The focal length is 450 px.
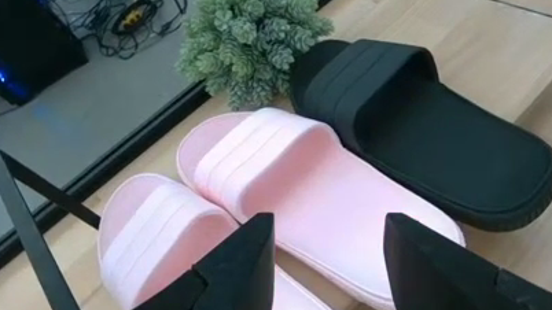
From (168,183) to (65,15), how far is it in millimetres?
2684

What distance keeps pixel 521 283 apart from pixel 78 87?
253.7 centimetres

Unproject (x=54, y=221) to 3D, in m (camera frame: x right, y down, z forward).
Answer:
(-0.247, 0.074, 0.502)

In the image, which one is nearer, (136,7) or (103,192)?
(103,192)

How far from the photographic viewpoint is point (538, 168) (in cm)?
27.5

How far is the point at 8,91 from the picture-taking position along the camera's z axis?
2354 millimetres

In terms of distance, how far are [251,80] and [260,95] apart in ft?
0.053

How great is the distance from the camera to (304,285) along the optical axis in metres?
0.307

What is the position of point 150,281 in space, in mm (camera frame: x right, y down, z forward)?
(-83, 84, 296)

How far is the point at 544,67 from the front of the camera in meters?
0.348

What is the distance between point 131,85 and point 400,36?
1942 millimetres

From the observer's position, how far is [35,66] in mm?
2363

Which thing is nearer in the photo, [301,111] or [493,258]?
[493,258]

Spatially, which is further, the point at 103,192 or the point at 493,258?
the point at 103,192

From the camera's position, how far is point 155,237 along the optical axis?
0.315 m

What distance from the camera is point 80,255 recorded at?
0.463 m

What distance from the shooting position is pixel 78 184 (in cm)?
50.7
